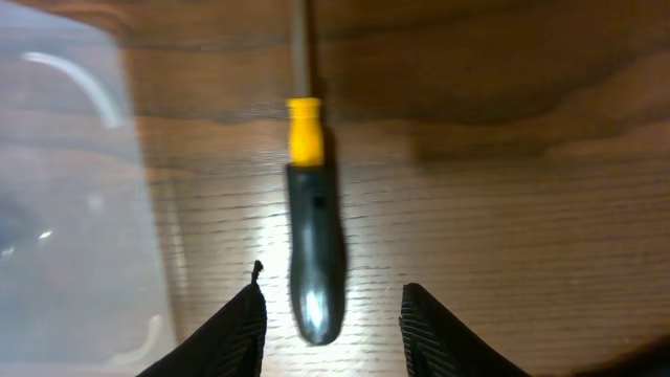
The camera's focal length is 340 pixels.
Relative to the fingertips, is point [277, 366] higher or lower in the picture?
lower
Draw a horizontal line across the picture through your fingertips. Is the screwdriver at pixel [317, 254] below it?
no
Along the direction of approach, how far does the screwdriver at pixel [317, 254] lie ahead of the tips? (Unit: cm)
3.4
